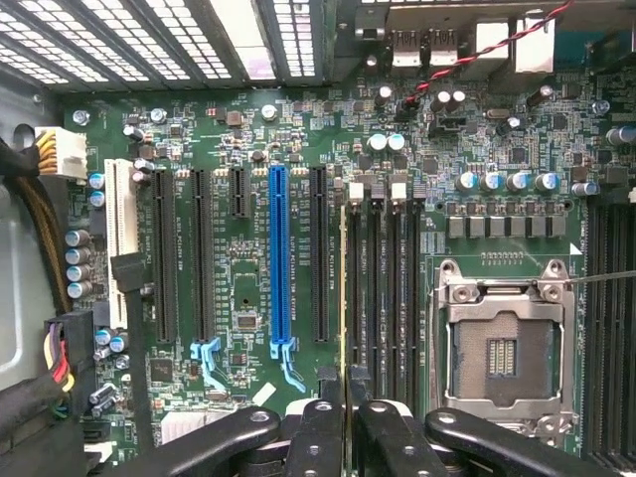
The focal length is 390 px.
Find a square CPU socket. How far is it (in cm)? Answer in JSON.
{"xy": [502, 347], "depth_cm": 20.1}
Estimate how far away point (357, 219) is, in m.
0.201
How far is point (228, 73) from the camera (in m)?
0.184
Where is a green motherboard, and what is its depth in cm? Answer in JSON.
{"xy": [248, 150], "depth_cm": 20.3}
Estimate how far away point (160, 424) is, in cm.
21.1
